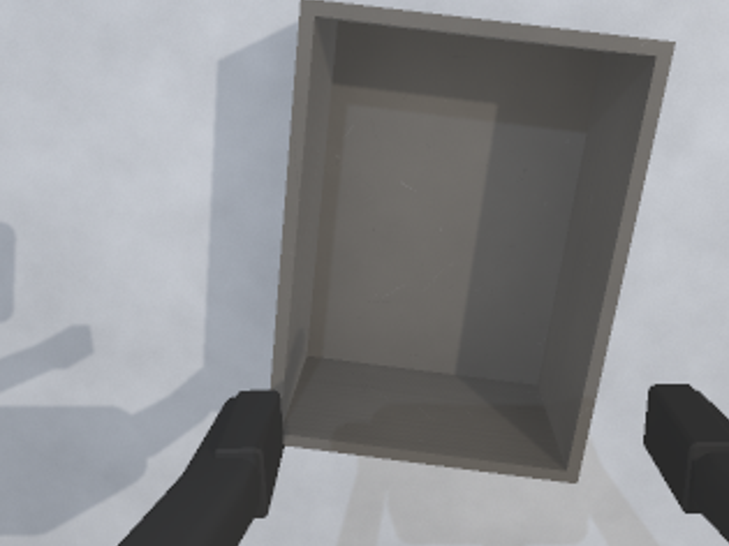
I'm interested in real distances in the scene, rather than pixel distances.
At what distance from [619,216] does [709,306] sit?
0.104m

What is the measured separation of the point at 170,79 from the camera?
0.913 feet

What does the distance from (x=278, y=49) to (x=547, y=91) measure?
4.30 inches

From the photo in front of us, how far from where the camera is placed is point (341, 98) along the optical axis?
27.2 centimetres

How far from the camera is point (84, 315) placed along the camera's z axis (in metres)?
0.318

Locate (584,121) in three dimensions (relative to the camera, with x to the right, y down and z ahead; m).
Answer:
(0.089, -0.061, 0.268)

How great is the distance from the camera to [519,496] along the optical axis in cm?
33.2

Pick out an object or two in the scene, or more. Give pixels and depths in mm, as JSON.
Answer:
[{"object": "bin", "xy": [457, 234], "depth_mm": 288}]

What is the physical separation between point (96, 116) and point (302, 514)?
21.1 cm

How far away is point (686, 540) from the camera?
33.4 centimetres

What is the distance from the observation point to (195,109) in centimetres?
28.2

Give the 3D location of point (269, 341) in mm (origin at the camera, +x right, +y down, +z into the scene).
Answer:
(-43, 31, 315)

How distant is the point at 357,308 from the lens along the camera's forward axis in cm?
30.3

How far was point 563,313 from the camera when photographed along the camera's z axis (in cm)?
27.7
